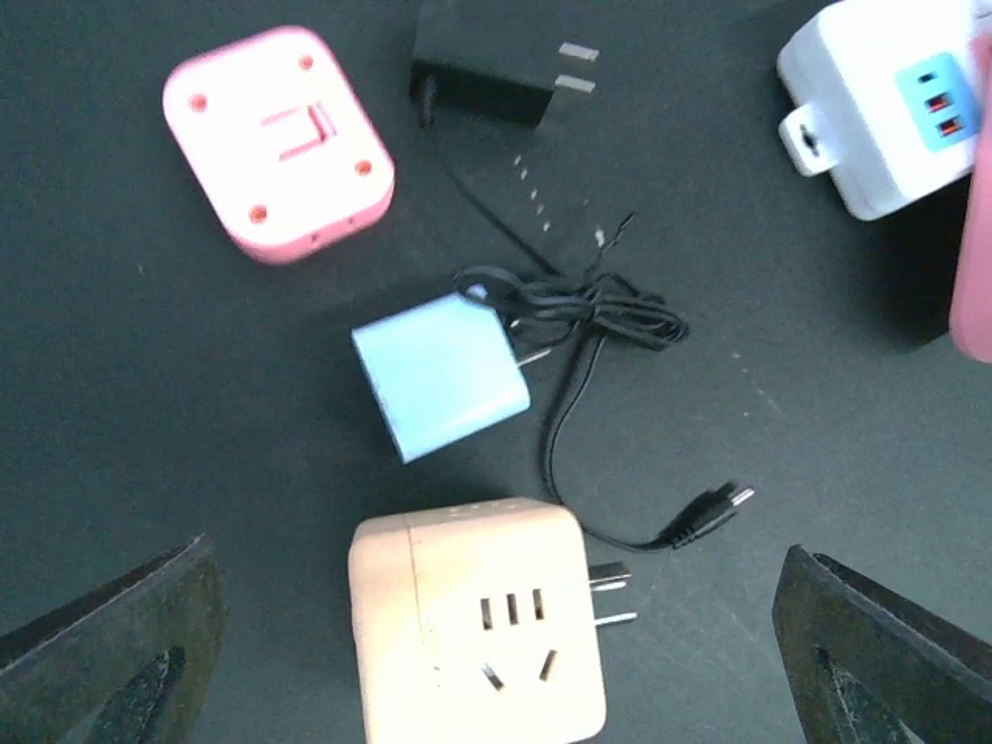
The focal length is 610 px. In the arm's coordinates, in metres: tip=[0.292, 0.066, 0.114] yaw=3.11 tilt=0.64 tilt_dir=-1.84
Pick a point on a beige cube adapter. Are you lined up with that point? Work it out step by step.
Beige cube adapter: pixel (475, 630)
Where the gripper would land if lowered vertically: (465, 551)
Gap right in the picture ≈ 0.002 m
Gap up in the picture ≈ -0.018 m
Picture right, in the arm's axes = (cos(yaw), sin(yaw)) = (cos(3.11), sin(3.11)) = (-1.000, 0.032)
Picture up, in the arm's axes = (-sin(yaw), cos(yaw)) = (-0.032, -1.000)
Move = gap right * picture right + gap up * picture up = 0.002 * (-1.000, 0.032) + (-0.018) * (-0.032, -1.000) = (-0.001, 0.018) m
Target = tip + move = (0.292, 0.066) + (-0.001, 0.018) = (0.291, 0.084) m
Distance to move = sqrt((-0.001)^2 + 0.018^2) = 0.018 m
Lined up (within 0.02 m)? 0.018 < 0.02, so yes
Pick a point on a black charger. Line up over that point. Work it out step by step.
Black charger: pixel (487, 70)
Where the gripper would land if lowered vertically: (465, 551)
Gap right in the picture ≈ 0.007 m
Gap up in the picture ≈ 0.149 m
Picture right, in the arm's axes = (cos(yaw), sin(yaw)) = (cos(3.11), sin(3.11)) = (-1.000, 0.032)
Picture up, in the arm's axes = (-sin(yaw), cos(yaw)) = (-0.032, -1.000)
Move = gap right * picture right + gap up * picture up = 0.007 * (-1.000, 0.032) + 0.149 * (-0.032, -1.000) = (-0.012, -0.149) m
Target = tip + move = (0.292, 0.066) + (-0.012, -0.149) = (0.280, -0.083) m
Distance to move = sqrt((-0.012)^2 + (-0.149)^2) = 0.149 m
Lined up before moving (within 0.02 m)? 0.149 >= 0.02, so no
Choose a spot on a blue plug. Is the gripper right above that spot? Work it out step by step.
Blue plug: pixel (442, 377)
Where the gripper would land if lowered vertically: (465, 551)
Gap right in the picture ≈ -0.005 m
Gap up in the picture ≈ 0.047 m
Picture right, in the arm's axes = (cos(yaw), sin(yaw)) = (cos(3.11), sin(3.11)) = (-1.000, 0.032)
Picture up, in the arm's axes = (-sin(yaw), cos(yaw)) = (-0.032, -1.000)
Move = gap right * picture right + gap up * picture up = -0.005 * (-1.000, 0.032) + 0.047 * (-0.032, -1.000) = (0.003, -0.047) m
Target = tip + move = (0.292, 0.066) + (0.003, -0.047) = (0.295, 0.019) m
Distance to move = sqrt(0.003^2 + (-0.047)^2) = 0.047 m
Lined up (within 0.02 m)? 0.047 >= 0.02, so no
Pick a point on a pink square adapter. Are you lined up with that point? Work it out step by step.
Pink square adapter: pixel (281, 140)
Where the gripper would land if lowered vertically: (465, 551)
Gap right in the picture ≈ -0.057 m
Gap up in the picture ≈ 0.122 m
Picture right, in the arm's axes = (cos(yaw), sin(yaw)) = (cos(3.11), sin(3.11)) = (-1.000, 0.032)
Picture up, in the arm's axes = (-sin(yaw), cos(yaw)) = (-0.032, -1.000)
Move = gap right * picture right + gap up * picture up = -0.057 * (-1.000, 0.032) + 0.122 * (-0.032, -1.000) = (0.053, -0.124) m
Target = tip + move = (0.292, 0.066) + (0.053, -0.124) = (0.345, -0.058) m
Distance to move = sqrt(0.053^2 + (-0.124)^2) = 0.135 m
Lined up (within 0.02 m)? 0.135 >= 0.02, so no
